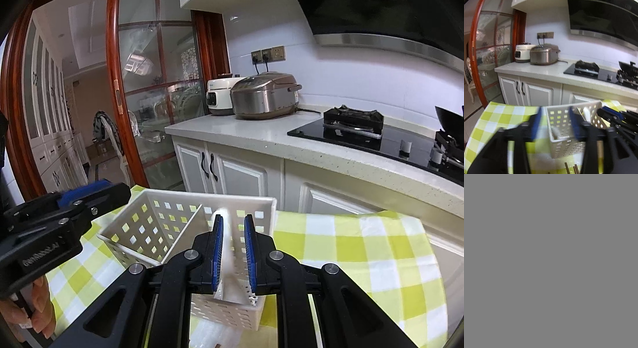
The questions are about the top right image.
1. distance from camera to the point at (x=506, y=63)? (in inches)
About 44 in.
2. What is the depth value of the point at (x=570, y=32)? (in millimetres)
850 mm from the camera.
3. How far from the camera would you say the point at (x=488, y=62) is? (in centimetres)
Roughly 79 cm.
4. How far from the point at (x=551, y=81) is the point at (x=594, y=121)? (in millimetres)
Just about 412 mm.
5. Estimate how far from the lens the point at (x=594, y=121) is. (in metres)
It's about 0.20 m away.
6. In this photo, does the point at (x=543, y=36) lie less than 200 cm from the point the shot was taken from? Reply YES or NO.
YES
